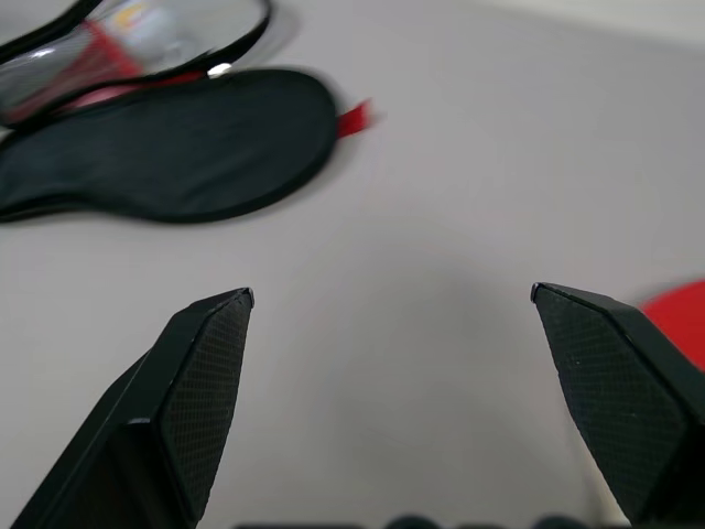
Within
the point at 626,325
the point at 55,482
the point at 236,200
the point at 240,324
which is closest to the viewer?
the point at 55,482

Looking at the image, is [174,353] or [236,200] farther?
[236,200]

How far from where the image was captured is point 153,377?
0.212ft

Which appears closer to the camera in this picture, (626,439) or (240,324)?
(626,439)

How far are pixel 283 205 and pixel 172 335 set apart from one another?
0.197 m

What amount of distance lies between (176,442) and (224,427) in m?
0.020

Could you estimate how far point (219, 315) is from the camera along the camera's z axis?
3.23 inches

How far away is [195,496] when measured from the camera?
6.8cm

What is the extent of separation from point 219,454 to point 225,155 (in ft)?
0.787

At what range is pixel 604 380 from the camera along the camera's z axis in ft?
0.248

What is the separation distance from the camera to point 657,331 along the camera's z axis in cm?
7.2

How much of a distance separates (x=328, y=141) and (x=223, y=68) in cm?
14.7

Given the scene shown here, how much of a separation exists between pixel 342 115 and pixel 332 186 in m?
0.072

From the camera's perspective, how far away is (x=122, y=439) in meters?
0.058

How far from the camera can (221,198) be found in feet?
0.860

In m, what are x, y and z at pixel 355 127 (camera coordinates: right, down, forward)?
(0.005, -0.096, 0.303)

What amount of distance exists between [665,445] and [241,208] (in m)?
0.235

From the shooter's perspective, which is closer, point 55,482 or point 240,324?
point 55,482

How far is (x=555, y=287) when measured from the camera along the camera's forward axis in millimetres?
97

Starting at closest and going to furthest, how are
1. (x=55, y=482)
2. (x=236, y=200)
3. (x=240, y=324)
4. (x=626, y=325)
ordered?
(x=55, y=482) → (x=626, y=325) → (x=240, y=324) → (x=236, y=200)

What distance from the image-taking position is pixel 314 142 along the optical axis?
0.946 feet

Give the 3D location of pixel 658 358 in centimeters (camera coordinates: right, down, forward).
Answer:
(4.8, 1.4, 6.6)

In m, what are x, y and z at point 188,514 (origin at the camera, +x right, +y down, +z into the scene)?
(-0.024, 0.038, 0.066)
